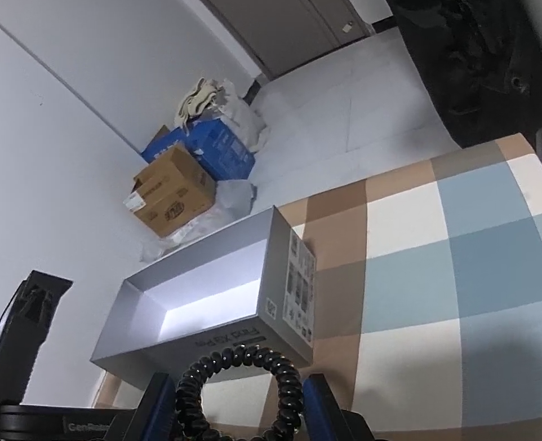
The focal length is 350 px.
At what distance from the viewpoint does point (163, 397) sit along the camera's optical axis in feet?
0.29

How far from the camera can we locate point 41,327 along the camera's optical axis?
157mm

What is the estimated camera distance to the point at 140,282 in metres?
0.32

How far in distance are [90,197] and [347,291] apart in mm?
1166

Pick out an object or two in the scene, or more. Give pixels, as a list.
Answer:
- black coil bracelet (240, 400)

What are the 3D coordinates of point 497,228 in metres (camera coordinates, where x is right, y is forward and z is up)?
(0.148, 0.194, 0.002)

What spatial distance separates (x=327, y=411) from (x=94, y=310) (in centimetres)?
115.5

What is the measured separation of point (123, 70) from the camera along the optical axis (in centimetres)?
146.5

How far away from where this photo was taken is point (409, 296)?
0.664ft

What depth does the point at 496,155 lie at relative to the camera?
23.4 centimetres

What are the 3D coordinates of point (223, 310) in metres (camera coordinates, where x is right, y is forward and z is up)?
(-0.042, 0.298, -0.079)

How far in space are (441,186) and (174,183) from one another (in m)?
1.02

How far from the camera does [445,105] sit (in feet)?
1.36

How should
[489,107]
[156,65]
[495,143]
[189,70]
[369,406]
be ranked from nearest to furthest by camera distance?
[369,406] < [495,143] < [489,107] < [156,65] < [189,70]

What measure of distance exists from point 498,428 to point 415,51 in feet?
1.38

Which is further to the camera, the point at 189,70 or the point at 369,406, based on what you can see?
the point at 189,70

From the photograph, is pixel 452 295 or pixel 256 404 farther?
pixel 256 404

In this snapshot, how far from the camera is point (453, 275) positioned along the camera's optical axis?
0.19 meters
